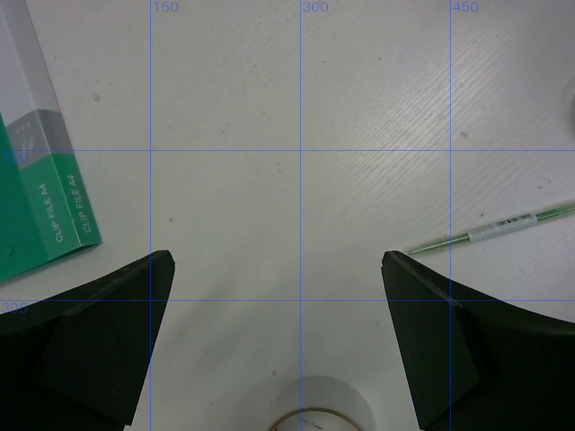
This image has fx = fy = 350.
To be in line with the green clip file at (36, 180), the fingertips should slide 8.2 in left.
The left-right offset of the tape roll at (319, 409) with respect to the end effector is 1.0 in right.
